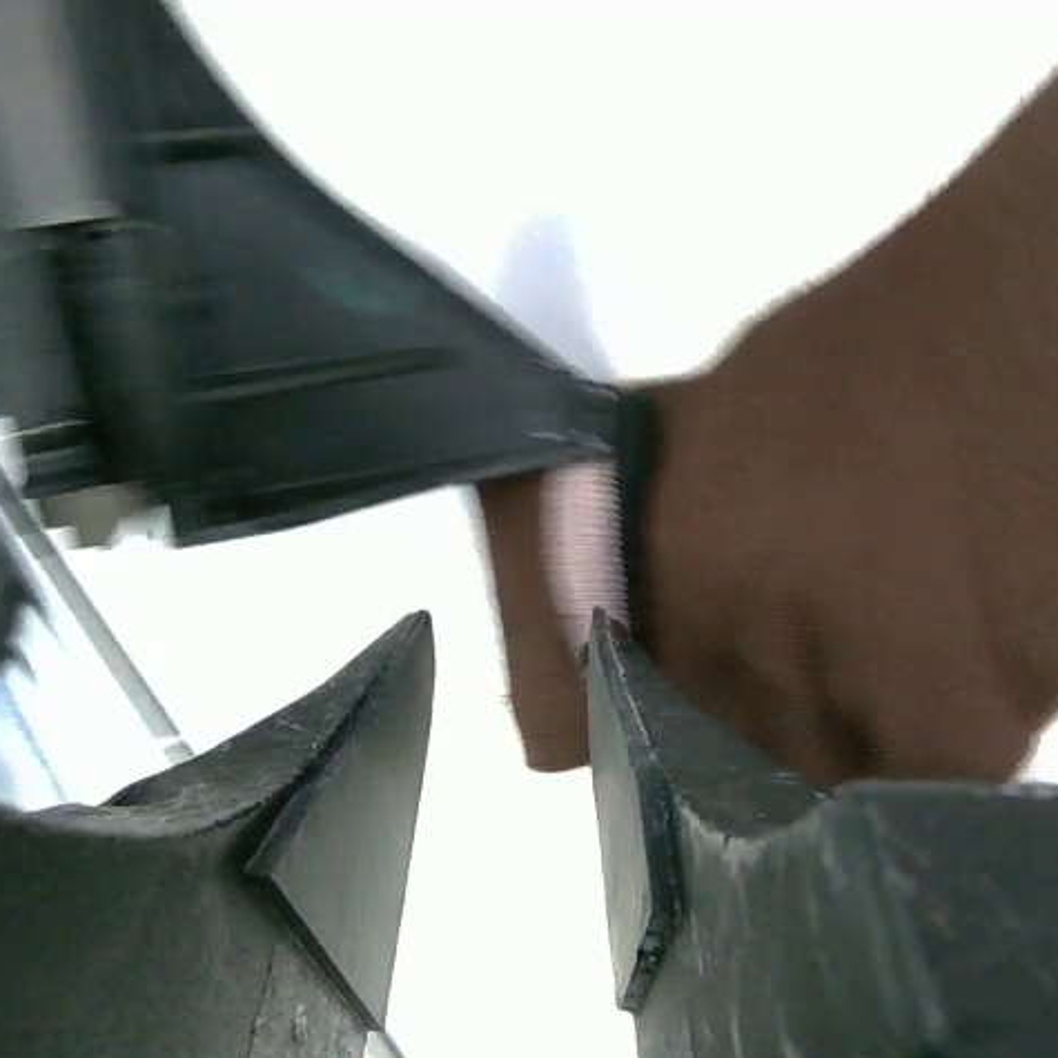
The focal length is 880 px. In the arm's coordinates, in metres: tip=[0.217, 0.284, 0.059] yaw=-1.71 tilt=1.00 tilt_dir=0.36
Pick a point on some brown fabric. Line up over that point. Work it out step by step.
Brown fabric: pixel (949, 473)
Spot straight below the gripper: (643, 610)
Error right in the picture ~ 0.060 m
Error up in the picture ~ 0.028 m
Picture right, in the arm's axes = (cos(yaw), sin(yaw)) = (cos(-1.71), sin(-1.71)) = (-0.139, -0.990)
Picture up, in the arm's axes = (-sin(yaw), cos(yaw)) = (0.990, -0.139)
Move = error right * picture right + error up * picture up = 0.060 * (-0.139, -0.990) + 0.028 * (0.990, -0.139) = (0.019, -0.063) m
Target = tip + move = (0.217, 0.284) + (0.019, -0.063) = (0.236, 0.221) m
Distance to move = sqrt(0.019**2 + (-0.063)**2) = 0.066 m
Lined up to begin with (within 0.02 m)? 0.066 >= 0.02, so no
